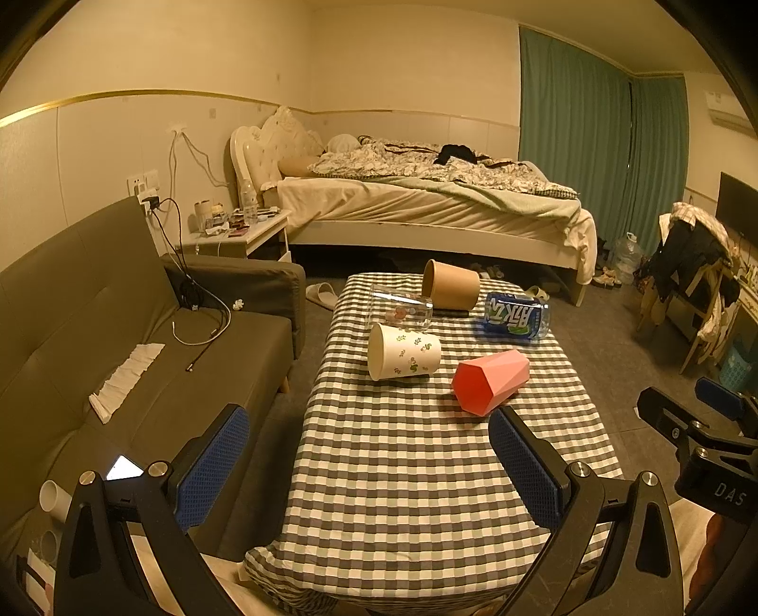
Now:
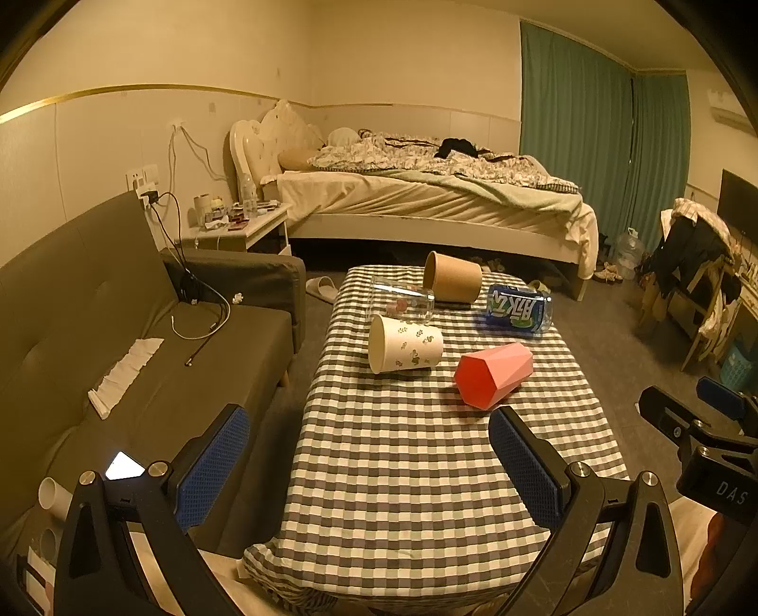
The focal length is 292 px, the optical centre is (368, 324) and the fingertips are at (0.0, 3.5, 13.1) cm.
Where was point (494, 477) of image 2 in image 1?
[491, 481]
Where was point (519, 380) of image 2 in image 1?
[516, 387]
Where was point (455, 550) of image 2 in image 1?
[453, 553]
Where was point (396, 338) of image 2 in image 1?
[395, 346]
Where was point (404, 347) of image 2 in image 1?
[403, 355]
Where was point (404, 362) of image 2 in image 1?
[402, 369]
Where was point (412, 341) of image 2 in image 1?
[410, 349]
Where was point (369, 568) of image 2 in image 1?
[368, 570]
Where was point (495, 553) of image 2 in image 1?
[492, 555]
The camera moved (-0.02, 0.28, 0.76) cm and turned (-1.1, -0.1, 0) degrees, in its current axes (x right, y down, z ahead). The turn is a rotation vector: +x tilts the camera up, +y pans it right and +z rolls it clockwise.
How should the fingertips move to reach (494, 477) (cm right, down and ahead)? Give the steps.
Same point in image 1: (491, 481)
Lens distortion: too large to triangulate
Depth by eye ≈ 24.8 cm
Right of the camera ≈ 12.8 cm
Down from the camera ≈ 15.6 cm
Offset = (right, down, depth) - fingertips = (12.8, 15.6, 24.8) - (0.0, 3.5, 13.1) = (12.8, 12.1, 11.7) cm
Between the fingers? no
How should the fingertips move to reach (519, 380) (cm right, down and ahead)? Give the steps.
Same point in image 1: (516, 387)
Lens distortion: too large to triangulate
Depth by eye ≈ 31.7 cm
Right of the camera ≈ 18.4 cm
Down from the camera ≈ 6.8 cm
Offset = (right, down, depth) - fingertips = (18.4, 6.8, 31.7) - (0.0, 3.5, 13.1) = (18.4, 3.3, 18.6) cm
Between the fingers? no
